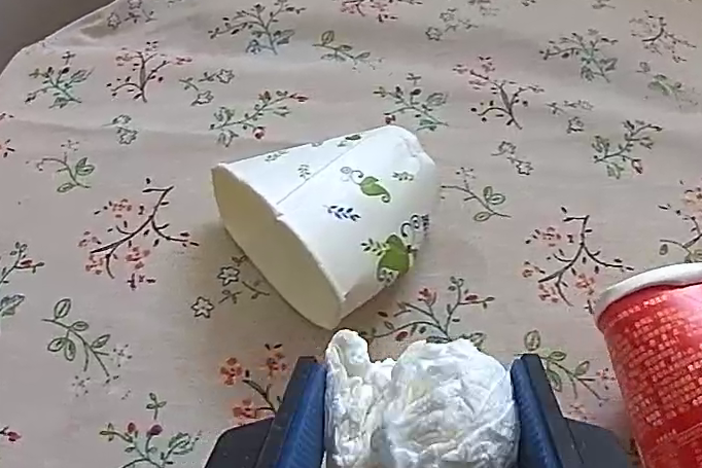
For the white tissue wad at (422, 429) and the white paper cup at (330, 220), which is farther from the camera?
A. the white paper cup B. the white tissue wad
A
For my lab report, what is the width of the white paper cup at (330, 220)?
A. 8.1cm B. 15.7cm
A
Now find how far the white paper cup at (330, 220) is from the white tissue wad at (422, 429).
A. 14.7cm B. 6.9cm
A
